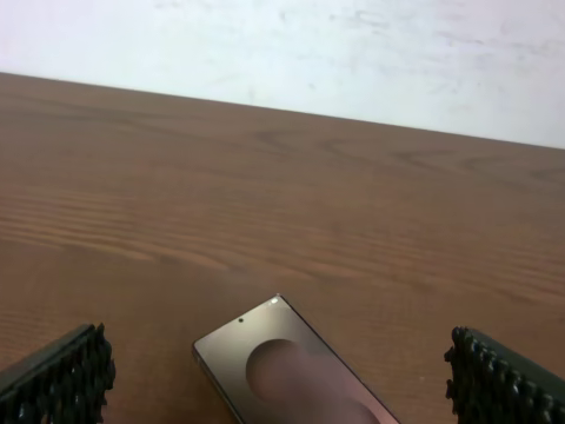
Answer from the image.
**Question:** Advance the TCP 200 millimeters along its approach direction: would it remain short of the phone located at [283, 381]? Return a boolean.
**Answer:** False

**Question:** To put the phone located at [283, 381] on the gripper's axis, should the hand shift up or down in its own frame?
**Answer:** Down

